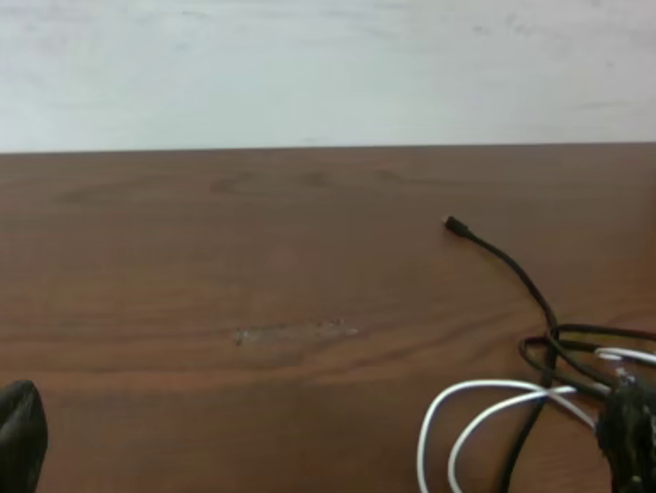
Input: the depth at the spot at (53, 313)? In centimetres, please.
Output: 36.6 centimetres.
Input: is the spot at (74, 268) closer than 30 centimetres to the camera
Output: No.
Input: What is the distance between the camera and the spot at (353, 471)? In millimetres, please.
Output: 281 millimetres.
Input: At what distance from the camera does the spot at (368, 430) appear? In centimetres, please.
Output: 30.2 centimetres.
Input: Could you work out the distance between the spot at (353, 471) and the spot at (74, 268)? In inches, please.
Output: 10.1 inches.
